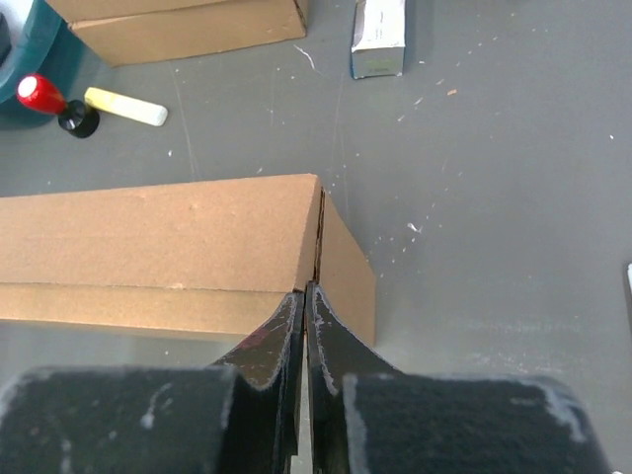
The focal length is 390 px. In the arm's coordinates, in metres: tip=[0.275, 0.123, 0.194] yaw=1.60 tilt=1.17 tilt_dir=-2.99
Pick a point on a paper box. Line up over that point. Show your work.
Paper box: at (227, 25)
Spot straight below the gripper: (361, 319)
Offset right in the image ~ -0.132 m
Offset up in the image ~ 0.305 m
Image right, in the arm's axes = (cos(yaw), sin(yaw)) = (cos(1.60), sin(1.60)) = (-0.029, 1.000)
Image up, in the arm's axes = (-sin(yaw), cos(yaw)) = (-1.000, -0.029)
Move = offset right * image right + offset up * image up = -0.132 * (-0.029, 1.000) + 0.305 * (-1.000, -0.029) = (-0.301, -0.141) m
New position = tip + move = (0.275, 0.123) + (-0.301, -0.141) = (-0.026, -0.018) m
Distance to move = sqrt((-0.301)**2 + (-0.141)**2) = 0.332 m
Lined up already (within 0.02 m)? 0.332 >= 0.02, so no
